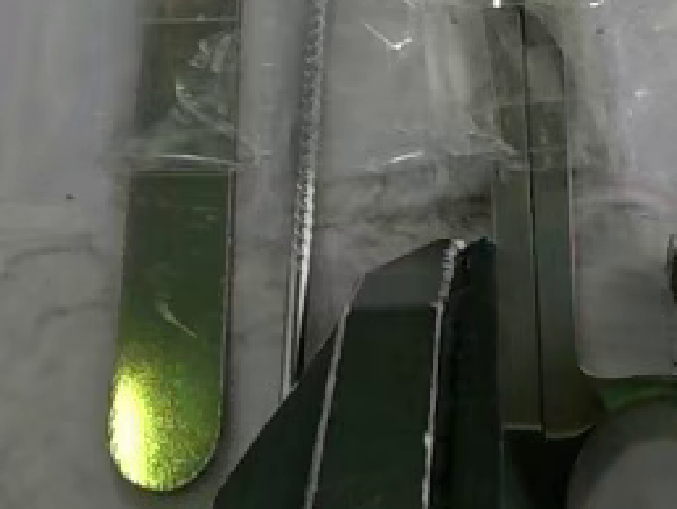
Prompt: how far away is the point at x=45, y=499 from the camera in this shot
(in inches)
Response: It's 4.2 in away.

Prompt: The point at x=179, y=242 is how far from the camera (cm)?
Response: 11.0 cm, roughly.

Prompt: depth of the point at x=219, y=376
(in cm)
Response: It's 10.6 cm away.

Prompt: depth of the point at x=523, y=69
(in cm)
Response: Roughly 11.2 cm.

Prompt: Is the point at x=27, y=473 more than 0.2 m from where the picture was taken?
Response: No

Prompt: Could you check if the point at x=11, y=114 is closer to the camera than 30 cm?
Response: Yes

